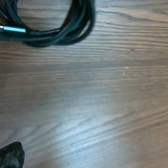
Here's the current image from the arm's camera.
my fingertips and the coil at (53, 31): how far apart? Tell me briefly.
=> Around 16.2 centimetres to the coil at (53, 31).
